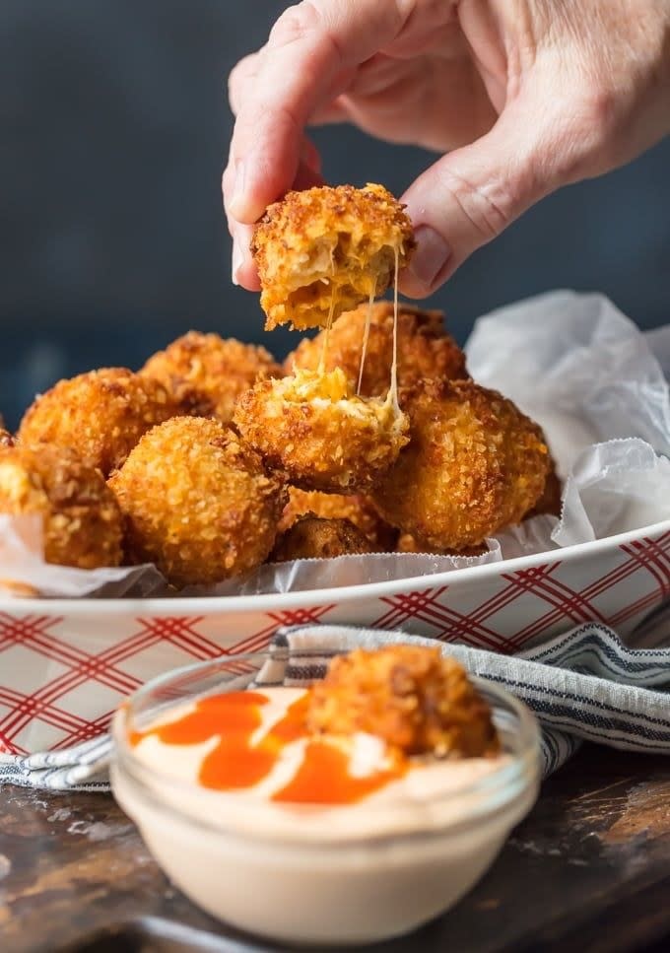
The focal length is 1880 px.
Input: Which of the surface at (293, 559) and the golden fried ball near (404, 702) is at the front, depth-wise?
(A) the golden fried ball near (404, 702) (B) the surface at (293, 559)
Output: A
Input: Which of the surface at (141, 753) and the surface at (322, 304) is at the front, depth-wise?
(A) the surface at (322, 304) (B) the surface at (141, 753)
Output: B
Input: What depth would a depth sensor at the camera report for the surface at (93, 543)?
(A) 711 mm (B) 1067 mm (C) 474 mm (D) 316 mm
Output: C
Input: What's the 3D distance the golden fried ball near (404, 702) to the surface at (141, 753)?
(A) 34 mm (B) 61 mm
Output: B
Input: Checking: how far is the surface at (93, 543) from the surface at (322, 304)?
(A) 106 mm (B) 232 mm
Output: A
